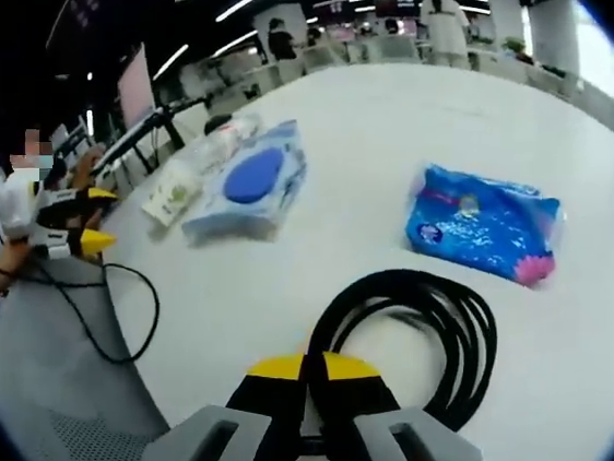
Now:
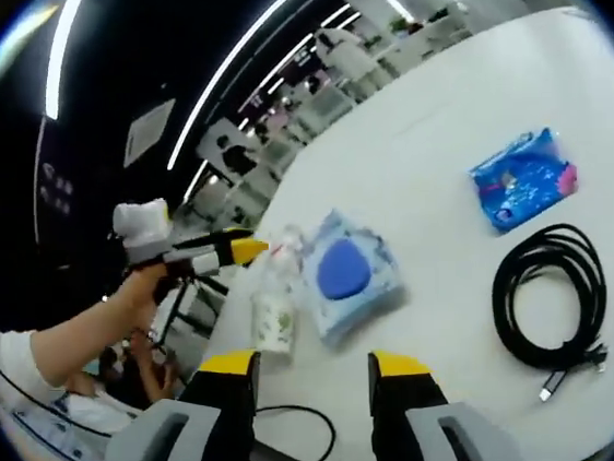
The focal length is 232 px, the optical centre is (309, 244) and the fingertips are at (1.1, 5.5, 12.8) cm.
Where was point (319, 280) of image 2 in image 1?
[231, 173]
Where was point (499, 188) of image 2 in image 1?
[450, 205]
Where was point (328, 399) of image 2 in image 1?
[164, 285]
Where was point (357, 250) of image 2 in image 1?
[280, 166]
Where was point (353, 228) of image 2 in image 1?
[294, 146]
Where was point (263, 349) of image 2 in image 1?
[144, 208]
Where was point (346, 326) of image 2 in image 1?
[205, 225]
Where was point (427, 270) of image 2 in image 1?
[310, 224]
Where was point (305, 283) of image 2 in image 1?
[222, 170]
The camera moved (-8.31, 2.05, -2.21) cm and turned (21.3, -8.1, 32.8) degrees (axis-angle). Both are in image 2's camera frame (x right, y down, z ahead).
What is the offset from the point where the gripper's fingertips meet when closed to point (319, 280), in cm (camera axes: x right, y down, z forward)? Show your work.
Same point in image 1: (231, 173)
Lens distortion: too large to triangulate
Depth ≈ 33.5 cm
Right of the camera = (x − centre x) × depth / focal length = (319 − 309) × 33.5 / 232 = 1.4 cm
Down from the camera = (y − centre y) × depth / focal length = (280 − 244) × 33.5 / 232 = 5.2 cm
From the fingertips = (right, down, depth) − fingertips = (1.4, 5.2, 33.5) − (1.1, 5.5, 12.8) = (0.3, -0.3, 20.7) cm
Would closing now pinch that exact spot? no
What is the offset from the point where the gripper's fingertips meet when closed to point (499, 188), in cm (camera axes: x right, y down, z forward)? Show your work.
Same point in image 1: (450, 205)
Lens distortion: too large to triangulate
Depth ≈ 17.4 cm
Right of the camera ≈ 19.7 cm
Down from the camera ≈ -5.8 cm
From the fingertips = (right, down, depth) − fingertips = (19.7, -5.8, 17.4) − (1.1, 5.5, 12.8) = (18.6, -11.3, 4.6) cm
Would closing now pinch that exact spot? no
